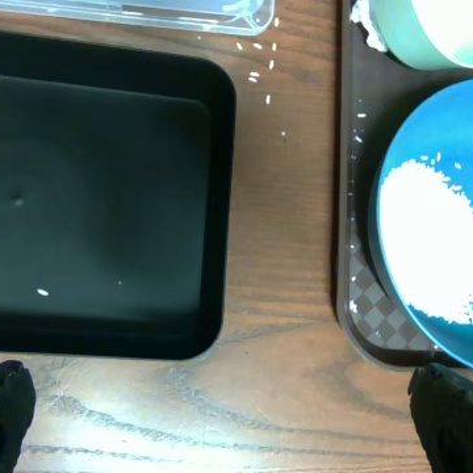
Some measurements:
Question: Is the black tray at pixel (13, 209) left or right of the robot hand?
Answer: left

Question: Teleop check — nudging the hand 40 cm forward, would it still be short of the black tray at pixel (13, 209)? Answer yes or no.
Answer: no

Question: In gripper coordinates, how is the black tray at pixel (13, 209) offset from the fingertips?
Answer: 13.3 cm to the left, 3.1 cm down, 18.0 cm forward

